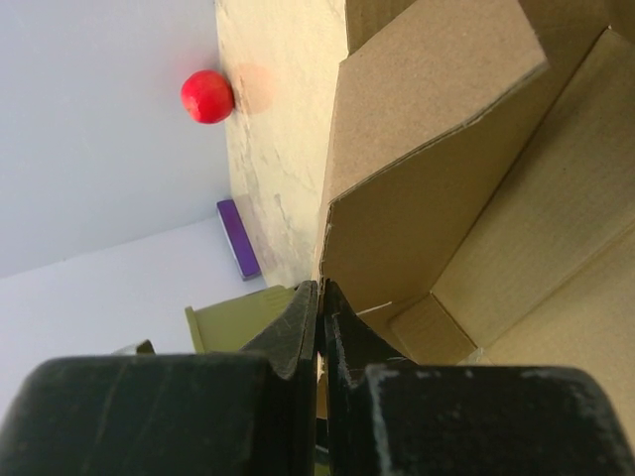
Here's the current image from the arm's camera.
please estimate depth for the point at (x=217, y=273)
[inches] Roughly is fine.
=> Somewhere near 35 inches.
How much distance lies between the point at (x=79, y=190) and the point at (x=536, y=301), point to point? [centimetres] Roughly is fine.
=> I get 75 centimetres.
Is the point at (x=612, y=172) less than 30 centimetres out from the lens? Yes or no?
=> Yes
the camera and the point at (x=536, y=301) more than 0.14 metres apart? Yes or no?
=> Yes
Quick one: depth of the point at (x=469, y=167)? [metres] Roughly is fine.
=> It's about 0.15 metres away.
